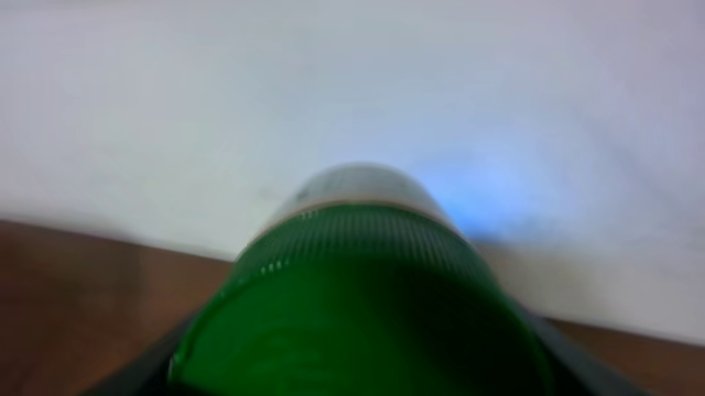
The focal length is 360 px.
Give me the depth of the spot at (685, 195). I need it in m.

roughly 0.298 m

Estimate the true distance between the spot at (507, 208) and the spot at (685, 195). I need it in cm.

roughly 13.9 cm

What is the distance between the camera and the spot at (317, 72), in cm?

roughly 33.0 cm

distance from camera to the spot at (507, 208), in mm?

roughly 353 mm

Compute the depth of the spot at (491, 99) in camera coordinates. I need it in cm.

roughly 30.0 cm

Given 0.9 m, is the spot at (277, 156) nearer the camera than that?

yes

